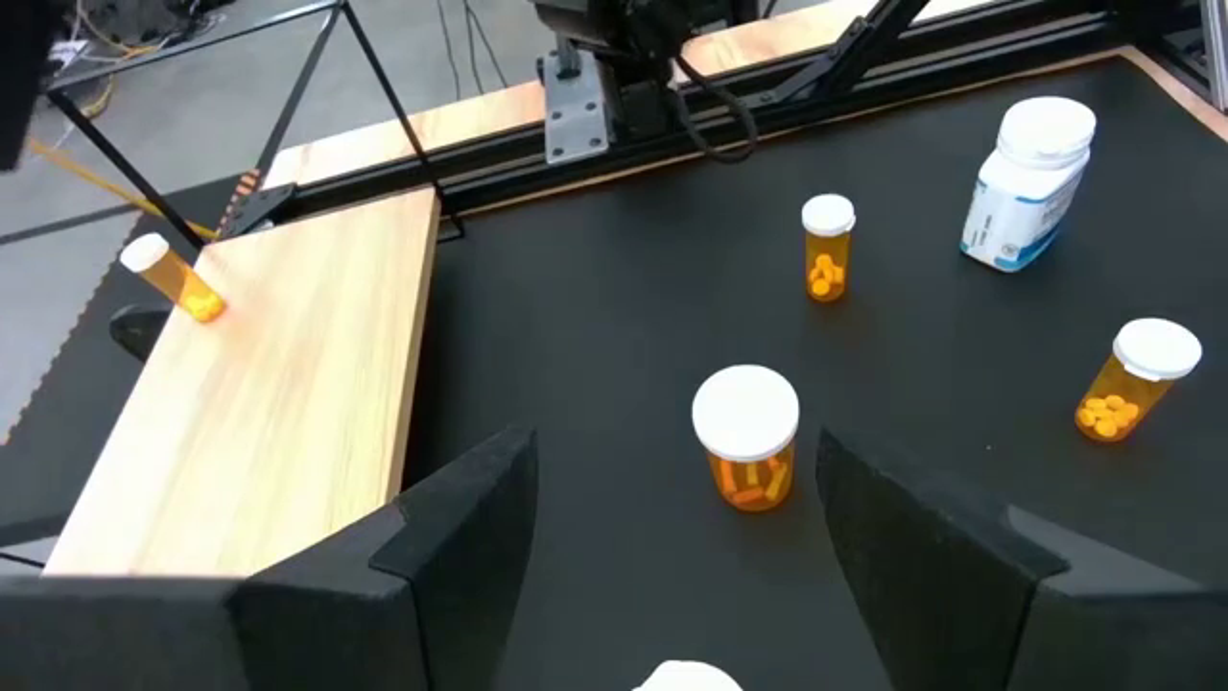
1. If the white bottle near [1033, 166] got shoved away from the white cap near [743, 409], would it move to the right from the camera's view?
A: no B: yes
B: yes
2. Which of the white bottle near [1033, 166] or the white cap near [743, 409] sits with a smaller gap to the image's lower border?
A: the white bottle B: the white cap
B: the white cap
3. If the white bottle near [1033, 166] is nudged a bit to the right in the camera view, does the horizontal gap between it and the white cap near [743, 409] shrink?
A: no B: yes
A: no
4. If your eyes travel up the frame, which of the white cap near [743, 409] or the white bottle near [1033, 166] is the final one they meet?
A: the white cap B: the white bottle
B: the white bottle
